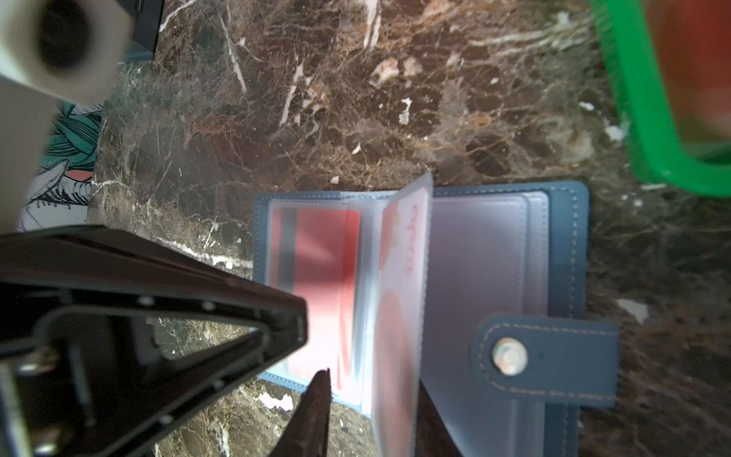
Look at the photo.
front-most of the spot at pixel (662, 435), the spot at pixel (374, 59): spot at pixel (662, 435)
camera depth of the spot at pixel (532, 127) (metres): 0.10
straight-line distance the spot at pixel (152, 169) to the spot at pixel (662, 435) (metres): 0.40
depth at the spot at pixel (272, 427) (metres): 0.17
